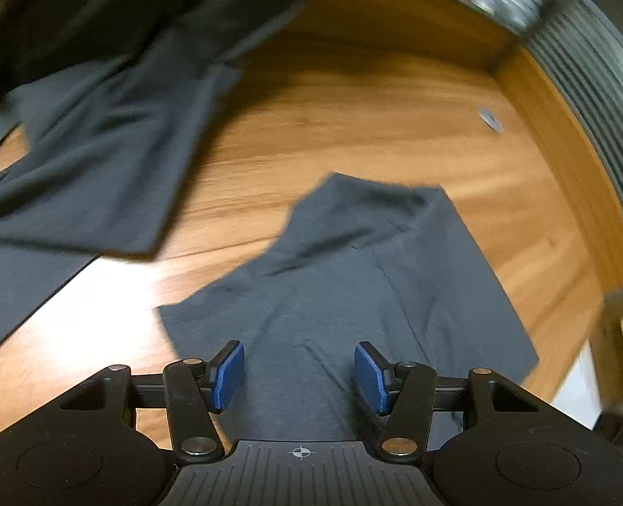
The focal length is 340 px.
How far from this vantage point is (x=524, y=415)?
0.063 m

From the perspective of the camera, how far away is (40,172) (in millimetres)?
179

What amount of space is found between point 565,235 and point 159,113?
2.134 ft

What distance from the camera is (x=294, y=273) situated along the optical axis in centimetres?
24.7

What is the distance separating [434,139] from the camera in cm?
40.8

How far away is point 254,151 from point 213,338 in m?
0.164

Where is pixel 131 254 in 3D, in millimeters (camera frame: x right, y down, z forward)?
(-125, 1, 214)

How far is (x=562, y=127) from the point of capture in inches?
20.10

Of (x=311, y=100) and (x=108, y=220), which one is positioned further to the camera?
(x=311, y=100)

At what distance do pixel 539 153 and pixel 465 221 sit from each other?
1.303 ft

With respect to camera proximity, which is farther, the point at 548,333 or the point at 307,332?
the point at 548,333

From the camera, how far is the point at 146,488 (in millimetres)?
44

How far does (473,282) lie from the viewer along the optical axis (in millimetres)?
312

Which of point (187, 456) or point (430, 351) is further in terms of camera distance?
point (430, 351)

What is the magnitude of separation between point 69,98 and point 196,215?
0.494 feet

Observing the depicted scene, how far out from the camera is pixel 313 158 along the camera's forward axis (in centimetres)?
31.1

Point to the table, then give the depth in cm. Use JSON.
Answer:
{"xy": [351, 121], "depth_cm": 35.2}

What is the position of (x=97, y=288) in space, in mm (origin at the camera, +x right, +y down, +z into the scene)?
(-144, 24, 195)
